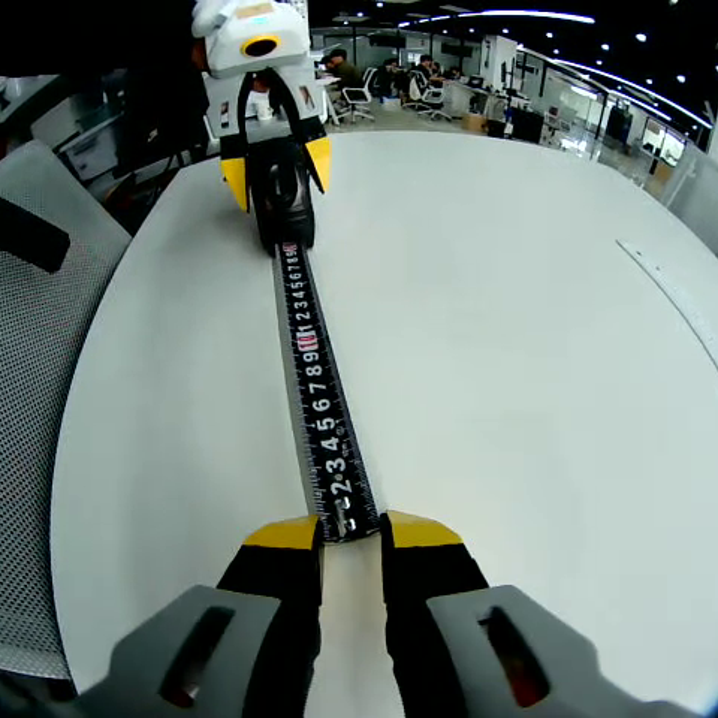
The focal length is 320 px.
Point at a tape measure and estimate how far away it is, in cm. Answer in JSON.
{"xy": [329, 456], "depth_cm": 13.4}
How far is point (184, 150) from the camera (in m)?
0.780
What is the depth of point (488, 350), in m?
0.176
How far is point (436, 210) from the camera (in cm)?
27.9
